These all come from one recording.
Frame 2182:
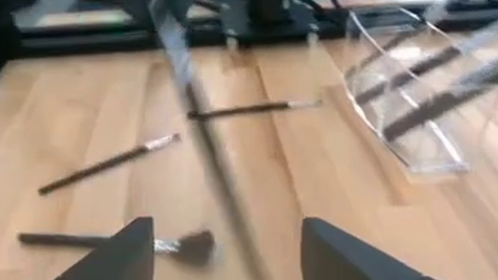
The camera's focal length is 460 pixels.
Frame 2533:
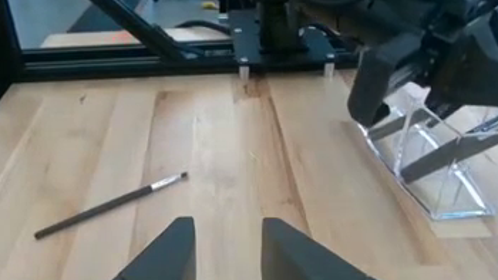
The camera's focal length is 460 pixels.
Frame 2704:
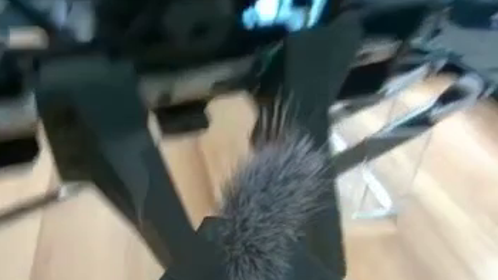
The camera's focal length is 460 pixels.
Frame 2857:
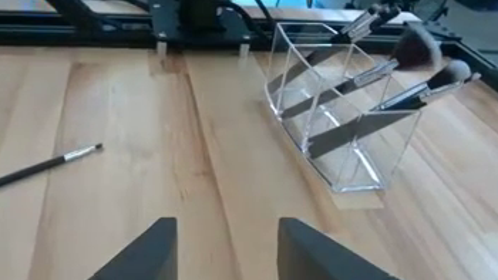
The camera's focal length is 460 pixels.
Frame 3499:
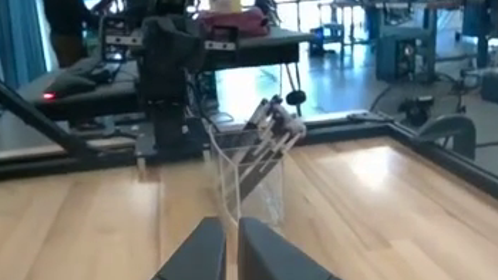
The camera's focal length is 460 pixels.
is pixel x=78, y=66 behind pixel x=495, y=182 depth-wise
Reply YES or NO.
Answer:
YES
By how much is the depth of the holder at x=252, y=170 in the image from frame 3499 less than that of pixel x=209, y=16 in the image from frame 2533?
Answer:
25.4cm
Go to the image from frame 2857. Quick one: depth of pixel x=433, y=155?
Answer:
46.8cm
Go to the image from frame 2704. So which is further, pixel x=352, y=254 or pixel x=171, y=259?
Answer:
pixel x=352, y=254
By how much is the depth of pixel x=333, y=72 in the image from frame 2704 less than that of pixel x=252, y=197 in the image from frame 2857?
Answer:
21.4cm
